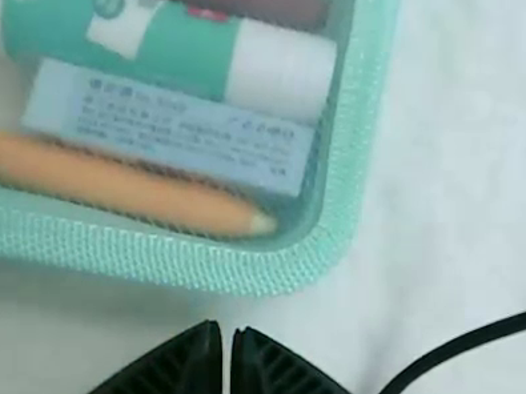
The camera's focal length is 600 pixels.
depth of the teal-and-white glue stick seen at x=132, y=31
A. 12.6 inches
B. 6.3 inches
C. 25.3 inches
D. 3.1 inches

B.

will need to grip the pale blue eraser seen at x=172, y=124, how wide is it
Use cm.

2.1 centimetres

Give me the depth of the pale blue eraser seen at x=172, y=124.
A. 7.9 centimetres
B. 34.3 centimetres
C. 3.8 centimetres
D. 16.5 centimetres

D.

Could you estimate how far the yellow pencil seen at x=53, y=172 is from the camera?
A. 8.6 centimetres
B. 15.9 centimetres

B.

